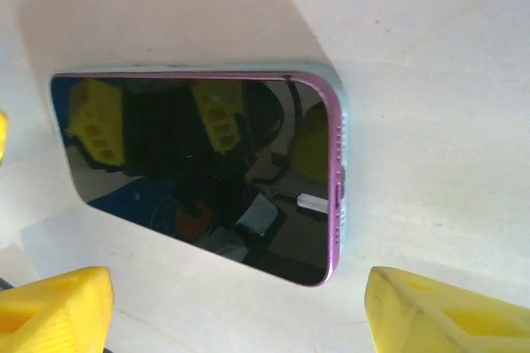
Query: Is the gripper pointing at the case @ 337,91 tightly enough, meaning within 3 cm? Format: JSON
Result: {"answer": false}
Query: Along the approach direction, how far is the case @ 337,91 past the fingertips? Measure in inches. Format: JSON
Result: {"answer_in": 1.6}
